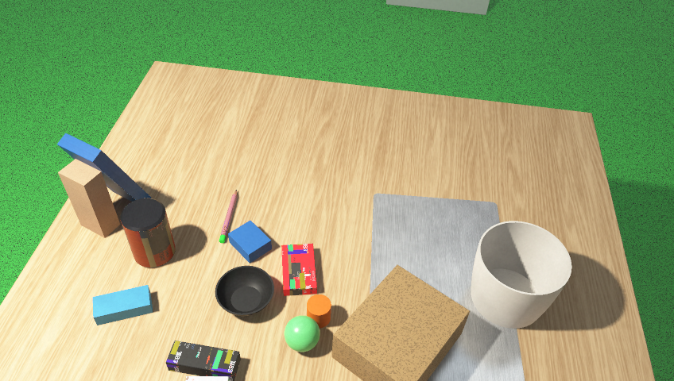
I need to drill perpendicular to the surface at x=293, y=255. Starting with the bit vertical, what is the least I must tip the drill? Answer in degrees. 0 degrees
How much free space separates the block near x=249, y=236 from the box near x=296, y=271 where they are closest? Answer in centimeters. 1.9cm
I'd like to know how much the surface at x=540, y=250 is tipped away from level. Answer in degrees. 86 degrees
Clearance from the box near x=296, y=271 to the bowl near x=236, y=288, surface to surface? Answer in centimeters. 1.8cm
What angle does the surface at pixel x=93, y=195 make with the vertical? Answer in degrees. 0 degrees
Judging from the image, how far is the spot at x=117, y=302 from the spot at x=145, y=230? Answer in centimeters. 12.6cm
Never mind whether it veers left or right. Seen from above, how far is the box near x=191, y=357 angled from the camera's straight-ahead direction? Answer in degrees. 83 degrees
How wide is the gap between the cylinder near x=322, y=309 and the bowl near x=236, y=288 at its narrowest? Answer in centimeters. 6.0cm
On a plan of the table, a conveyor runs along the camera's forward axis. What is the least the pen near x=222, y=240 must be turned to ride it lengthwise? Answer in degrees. 3 degrees
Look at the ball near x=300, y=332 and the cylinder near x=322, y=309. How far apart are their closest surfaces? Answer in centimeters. 0.5cm
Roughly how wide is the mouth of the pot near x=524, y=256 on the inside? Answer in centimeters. 14.1cm
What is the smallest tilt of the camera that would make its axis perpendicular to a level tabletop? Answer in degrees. 43 degrees
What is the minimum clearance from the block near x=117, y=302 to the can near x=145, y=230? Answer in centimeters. 5.0cm
